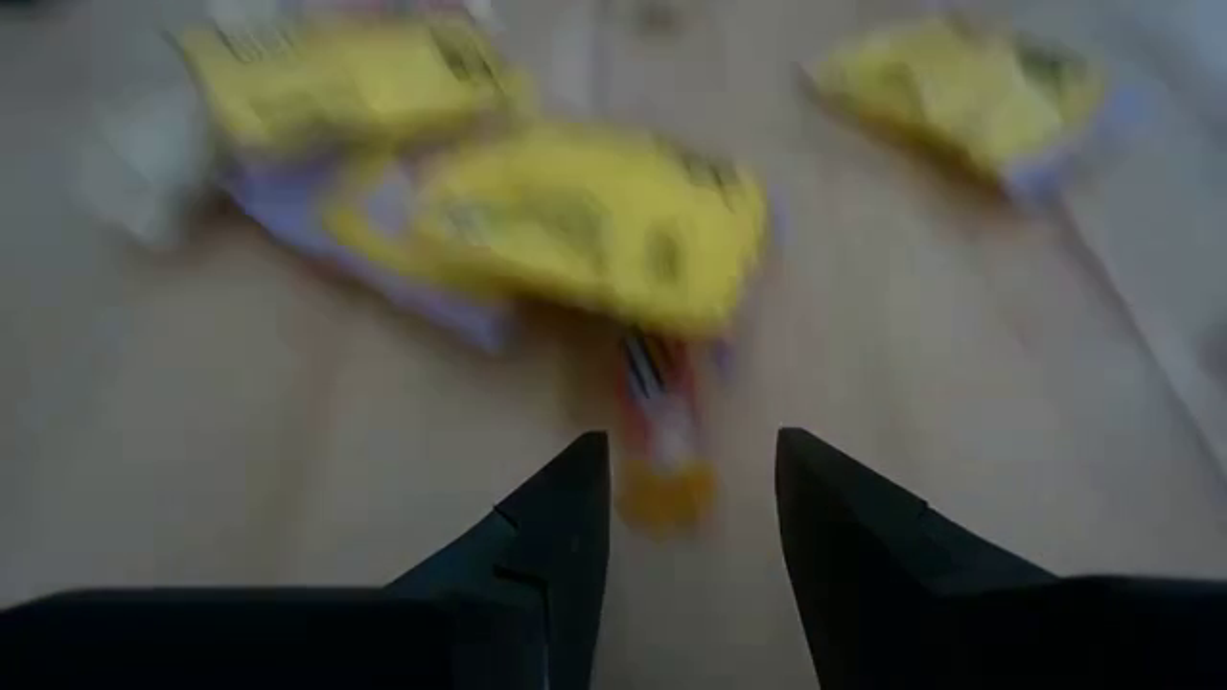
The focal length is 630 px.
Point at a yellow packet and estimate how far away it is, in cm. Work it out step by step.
Position in the image: (616, 223)
Edges: (438, 166), (755, 263)
Span in the image = sqrt((755 - 438)**2 + (263 - 166)**2) = 332 px
Physical span ~ 7.0 cm
Depth = focal length * physical span / span in the image = 630 * 7.0 / 332 = 13.3 cm
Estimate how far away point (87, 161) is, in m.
0.157
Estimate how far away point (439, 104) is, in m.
0.153
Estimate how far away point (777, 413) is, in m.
0.129
